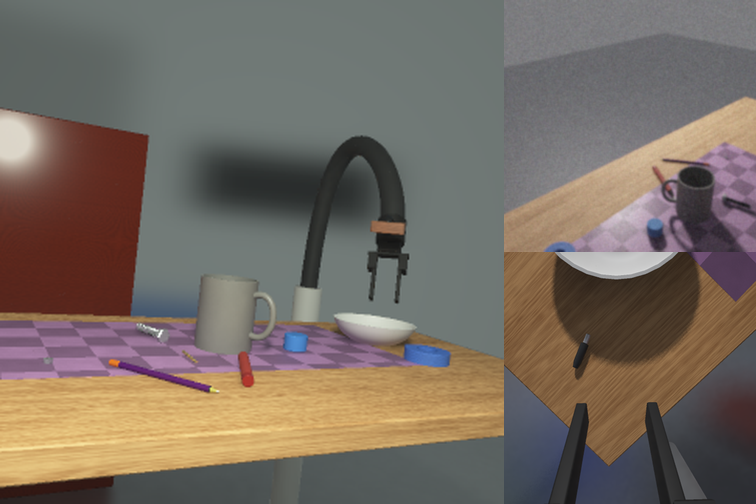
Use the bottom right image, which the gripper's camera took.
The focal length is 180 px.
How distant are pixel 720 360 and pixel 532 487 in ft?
4.397

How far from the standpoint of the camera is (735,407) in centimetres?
109.1

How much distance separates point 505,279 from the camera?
0.188 metres

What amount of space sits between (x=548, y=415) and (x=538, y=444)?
190 millimetres

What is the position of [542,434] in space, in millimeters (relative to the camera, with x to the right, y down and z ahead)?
(-527, 340, 1074)

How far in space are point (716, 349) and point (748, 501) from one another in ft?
4.573

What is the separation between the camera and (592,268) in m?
0.170

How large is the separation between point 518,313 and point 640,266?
13.6cm

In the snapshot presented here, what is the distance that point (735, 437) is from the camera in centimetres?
110.9

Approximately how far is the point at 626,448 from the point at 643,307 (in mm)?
159

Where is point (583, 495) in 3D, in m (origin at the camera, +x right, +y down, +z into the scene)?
(-0.287, 0.730, 1.120)

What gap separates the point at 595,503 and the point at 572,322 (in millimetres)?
1269

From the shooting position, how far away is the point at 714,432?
3.618 feet

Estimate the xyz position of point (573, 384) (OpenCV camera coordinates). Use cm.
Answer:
(-6.4, 0.8, 20.1)

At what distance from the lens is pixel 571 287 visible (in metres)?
0.191

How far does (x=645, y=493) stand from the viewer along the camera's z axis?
113.0 centimetres

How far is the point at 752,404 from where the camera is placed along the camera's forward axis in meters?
1.092

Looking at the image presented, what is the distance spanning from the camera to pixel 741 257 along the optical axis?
0.634ft
